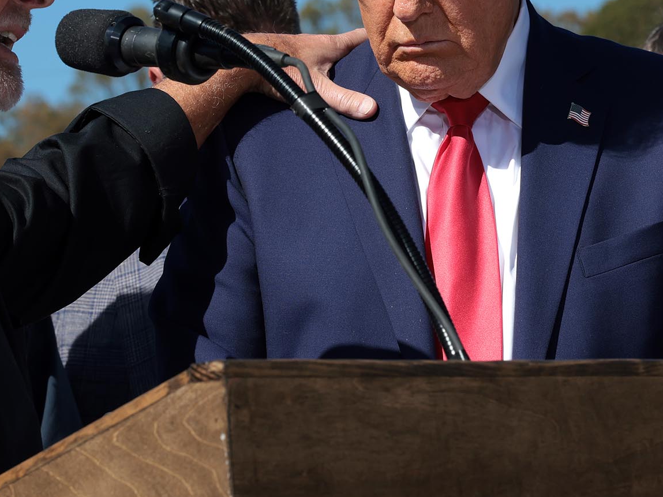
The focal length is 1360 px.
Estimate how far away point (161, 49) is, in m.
2.178
